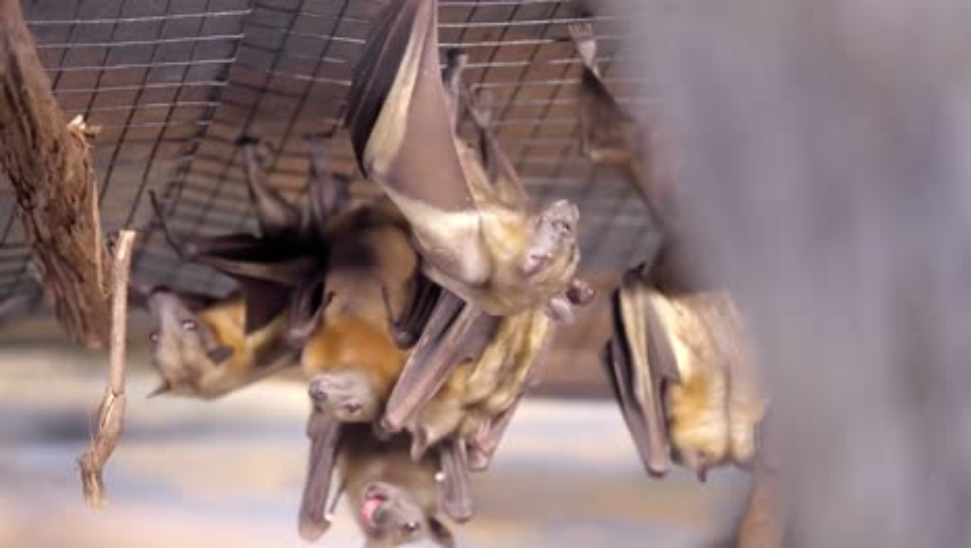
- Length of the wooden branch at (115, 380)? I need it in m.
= 0.18
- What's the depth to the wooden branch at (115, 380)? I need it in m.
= 1.84
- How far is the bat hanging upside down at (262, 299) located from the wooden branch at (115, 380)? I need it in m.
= 0.48
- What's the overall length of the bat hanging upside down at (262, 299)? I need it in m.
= 0.23
